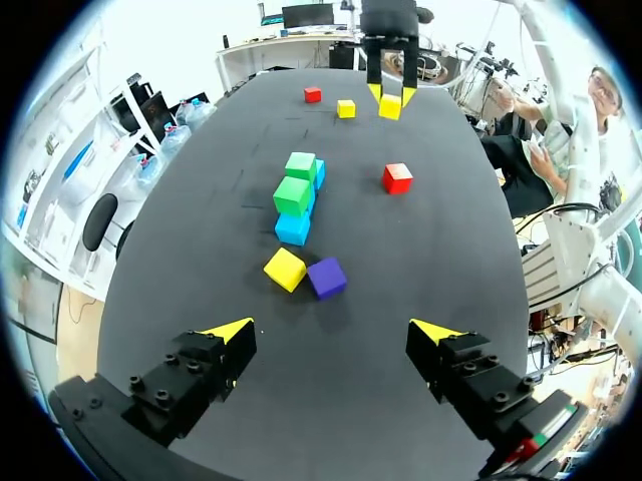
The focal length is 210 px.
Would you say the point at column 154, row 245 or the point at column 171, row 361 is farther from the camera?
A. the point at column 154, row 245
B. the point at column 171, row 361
A
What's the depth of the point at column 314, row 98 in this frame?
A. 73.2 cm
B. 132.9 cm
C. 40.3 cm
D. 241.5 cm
C
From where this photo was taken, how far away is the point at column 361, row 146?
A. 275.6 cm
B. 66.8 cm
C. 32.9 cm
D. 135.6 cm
C
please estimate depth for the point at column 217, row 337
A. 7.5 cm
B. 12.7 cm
A
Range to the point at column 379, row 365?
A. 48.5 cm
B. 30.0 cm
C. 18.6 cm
C
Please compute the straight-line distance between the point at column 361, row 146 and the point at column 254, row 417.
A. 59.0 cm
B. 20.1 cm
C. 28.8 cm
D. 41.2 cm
D
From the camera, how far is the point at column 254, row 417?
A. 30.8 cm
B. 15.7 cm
B
